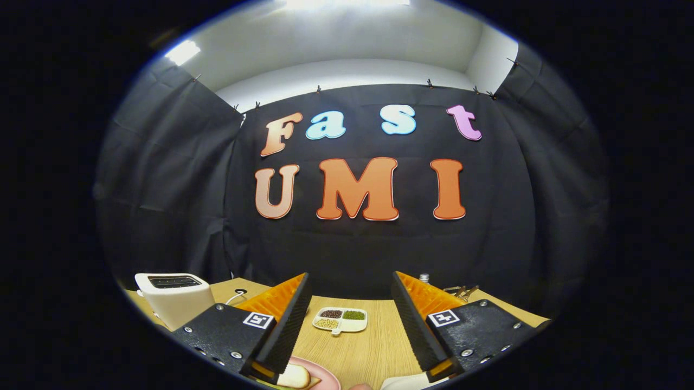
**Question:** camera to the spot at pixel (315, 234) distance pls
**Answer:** The spot at pixel (315, 234) sits about 0.824 meters away.

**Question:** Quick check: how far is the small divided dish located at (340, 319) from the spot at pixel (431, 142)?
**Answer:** 0.971 meters or so.

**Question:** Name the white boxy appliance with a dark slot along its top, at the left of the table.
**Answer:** a toaster

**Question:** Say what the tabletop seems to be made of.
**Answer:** light-coloured wood

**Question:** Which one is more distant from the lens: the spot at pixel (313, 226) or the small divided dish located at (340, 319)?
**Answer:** The spot at pixel (313, 226), by depth.

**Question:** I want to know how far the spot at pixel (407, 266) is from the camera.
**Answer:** The spot at pixel (407, 266) sits about 0.696 meters away.

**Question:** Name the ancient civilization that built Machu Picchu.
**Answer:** The Inca civilization built Machu Picchu.

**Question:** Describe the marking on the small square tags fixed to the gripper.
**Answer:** black-and-white blocky pattern

